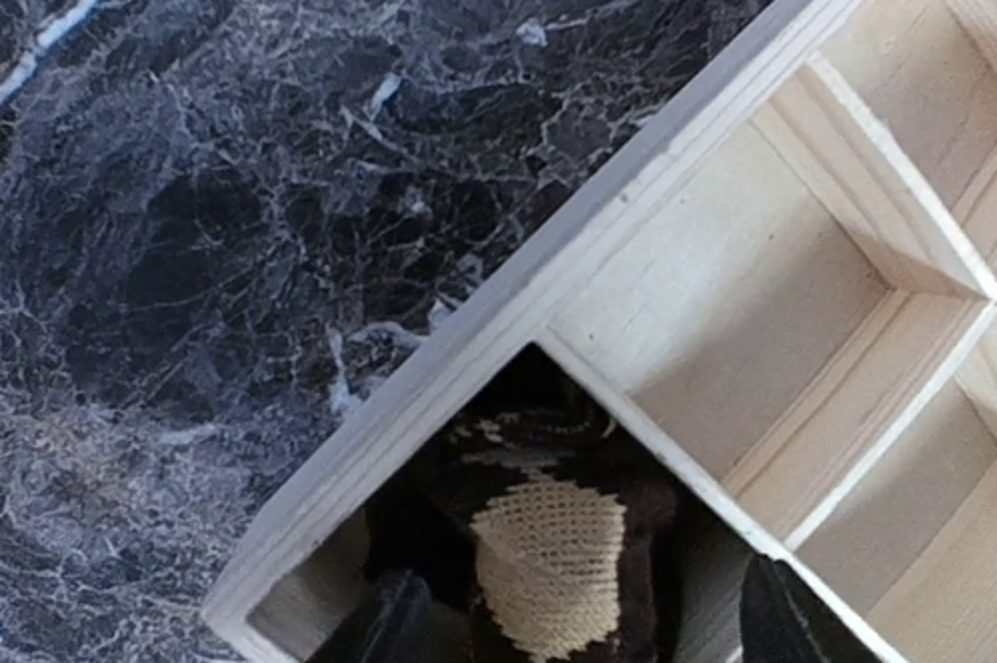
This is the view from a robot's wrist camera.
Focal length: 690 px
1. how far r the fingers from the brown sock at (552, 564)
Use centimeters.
1.9 centimetres.
